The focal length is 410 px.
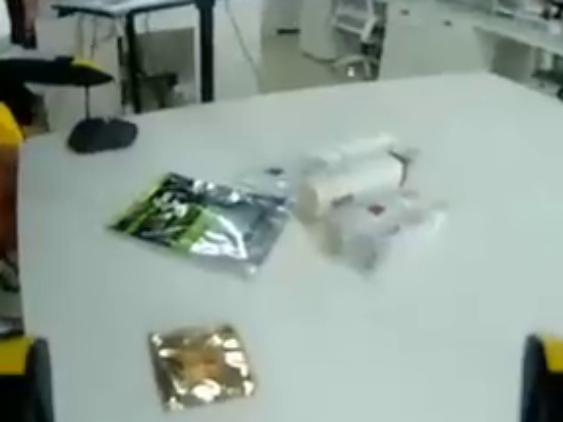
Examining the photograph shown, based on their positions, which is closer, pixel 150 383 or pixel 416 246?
pixel 150 383

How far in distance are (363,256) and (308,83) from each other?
9.843 feet

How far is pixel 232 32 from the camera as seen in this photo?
200.1 cm

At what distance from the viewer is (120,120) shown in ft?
1.740

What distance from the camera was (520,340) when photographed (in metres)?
0.279

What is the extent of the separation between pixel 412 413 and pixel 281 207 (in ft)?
0.793

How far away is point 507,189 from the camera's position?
477 millimetres

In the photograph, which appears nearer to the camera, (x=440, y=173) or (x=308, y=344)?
(x=308, y=344)

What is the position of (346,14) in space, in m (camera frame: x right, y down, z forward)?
(0.573, -1.710, 3.298)

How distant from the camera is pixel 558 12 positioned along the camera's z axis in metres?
3.597

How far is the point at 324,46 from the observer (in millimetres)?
3653

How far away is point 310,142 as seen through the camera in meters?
0.558

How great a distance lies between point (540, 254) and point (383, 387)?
0.242m

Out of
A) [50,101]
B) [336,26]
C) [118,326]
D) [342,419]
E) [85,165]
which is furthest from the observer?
[336,26]

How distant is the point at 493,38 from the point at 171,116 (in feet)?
8.864

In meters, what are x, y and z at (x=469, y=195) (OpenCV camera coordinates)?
(0.226, -0.015, 0.461)

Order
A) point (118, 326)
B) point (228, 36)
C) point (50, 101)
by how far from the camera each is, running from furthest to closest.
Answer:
point (228, 36), point (50, 101), point (118, 326)

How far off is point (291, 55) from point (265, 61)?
1.166 ft

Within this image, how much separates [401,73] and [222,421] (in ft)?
10.121

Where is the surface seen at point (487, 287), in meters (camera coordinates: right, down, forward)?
(0.181, 0.072, 0.330)

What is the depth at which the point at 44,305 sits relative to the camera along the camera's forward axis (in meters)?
0.284

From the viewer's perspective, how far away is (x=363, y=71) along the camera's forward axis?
3438 mm

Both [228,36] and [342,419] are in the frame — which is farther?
[228,36]
